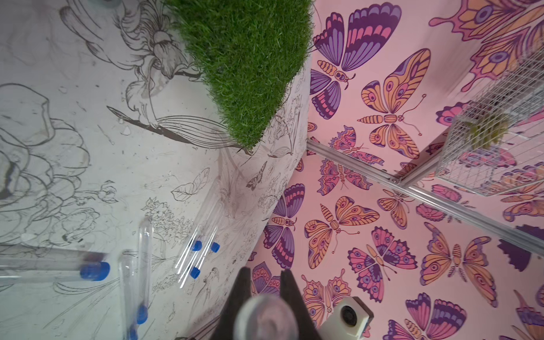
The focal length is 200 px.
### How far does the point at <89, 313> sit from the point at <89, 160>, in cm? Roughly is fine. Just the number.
17

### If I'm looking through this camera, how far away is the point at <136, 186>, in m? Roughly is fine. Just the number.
0.19

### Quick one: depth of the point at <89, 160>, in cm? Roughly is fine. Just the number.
15

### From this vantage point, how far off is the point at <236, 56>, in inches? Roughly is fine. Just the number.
8

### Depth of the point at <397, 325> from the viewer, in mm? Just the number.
667

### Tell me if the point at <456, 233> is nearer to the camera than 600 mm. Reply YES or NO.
NO

